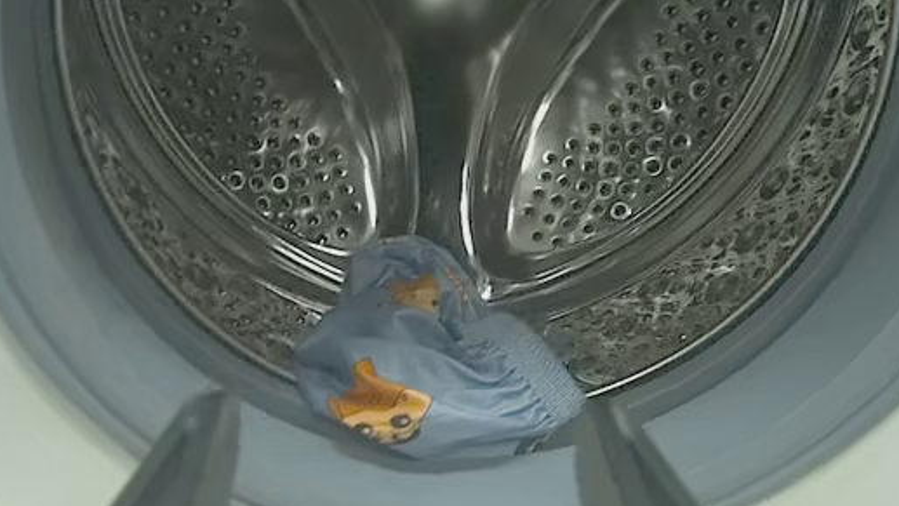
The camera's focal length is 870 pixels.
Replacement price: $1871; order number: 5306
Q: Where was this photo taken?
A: At the opening of a washing machine
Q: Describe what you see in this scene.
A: A blue garment with orange cartoon figures and a gathered, ribbed edge lies at the opening of a washing machine. Behind it is a shiny metal drum with many small holes. Two gray gripper fingers reach in from the bottom of the photo.
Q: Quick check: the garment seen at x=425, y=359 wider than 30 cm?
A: No
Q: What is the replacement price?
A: The replacement price is $1871.
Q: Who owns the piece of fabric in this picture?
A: I can't tell from the photo who owns it.
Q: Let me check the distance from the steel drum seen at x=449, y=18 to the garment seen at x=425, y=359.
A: Approx. 30.8 cm
